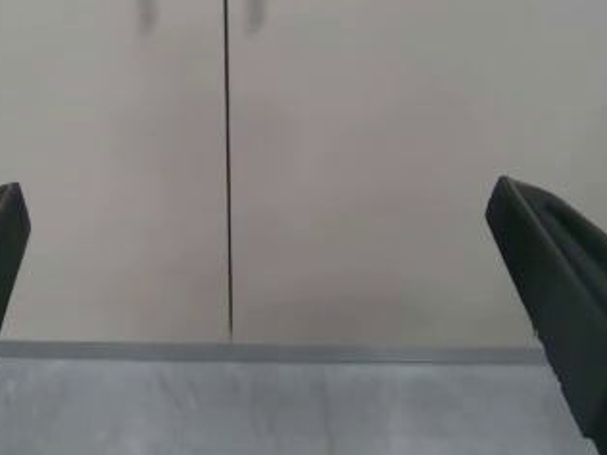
**Would you say the surface at (515, 146) or the surface at (210, 386) is farther from the camera? Answer in a sentence.**
Between the surface at (515, 146) and the surface at (210, 386), the one lying at greater depth is the surface at (210, 386).

**If I'm looking through this camera, how far away is the surface at (83, 114) in cm? Answer in a sentence.**
Relative to the camera, the surface at (83, 114) sits at a depth of 48.6 cm.

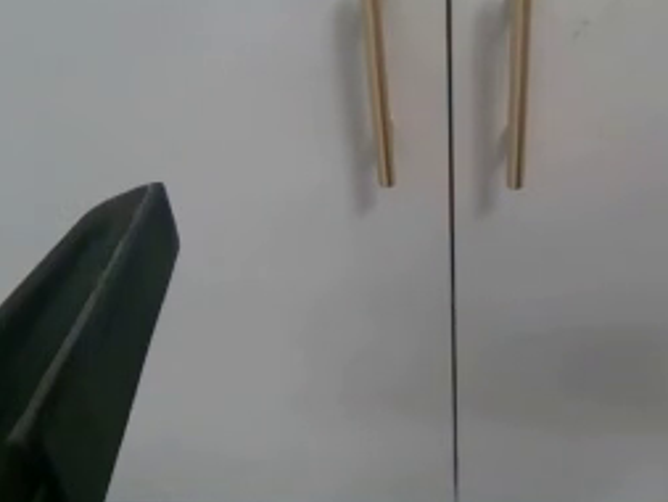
**Would you say the surface at (487, 431) or the surface at (85, 151) is farther from the camera? Answer in a sentence.**
Between the surface at (487, 431) and the surface at (85, 151), the one lying at greater depth is the surface at (487, 431).

**If I'm looking through this camera, how far away is the surface at (442, 75) in cm? Answer in a sentence.**
Relative to the camera, the surface at (442, 75) sits at a depth of 48.5 cm.

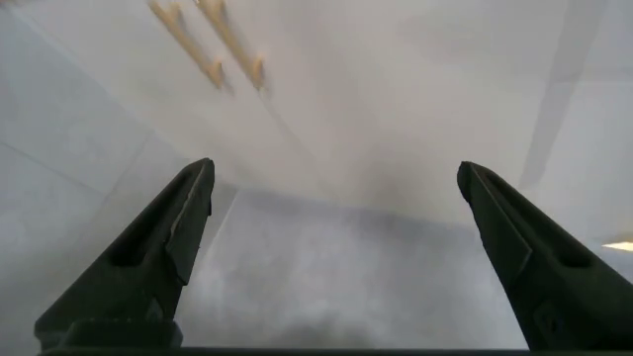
**Would you say the surface at (138, 196) or the surface at (35, 278) is farther from the camera? Answer in a sentence.**
Between the surface at (138, 196) and the surface at (35, 278), the one lying at greater depth is the surface at (138, 196).

**If I'm looking through this camera, how far away is the surface at (383, 44) in cm? Answer in a sentence.**
Relative to the camera, the surface at (383, 44) sits at a depth of 35.4 cm.

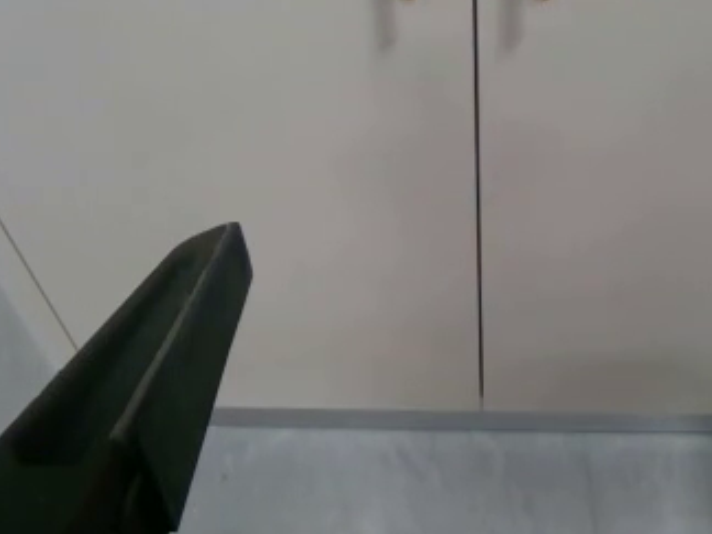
**Would you say the surface at (644, 108) or the surface at (332, 497) is farther from the camera? Answer in a sentence.**
Between the surface at (644, 108) and the surface at (332, 497), the one lying at greater depth is the surface at (332, 497).

**If I'm looking through this camera, how far away is the surface at (223, 135) in cm? Answer in a sentence.**
Relative to the camera, the surface at (223, 135) sits at a depth of 51.7 cm.

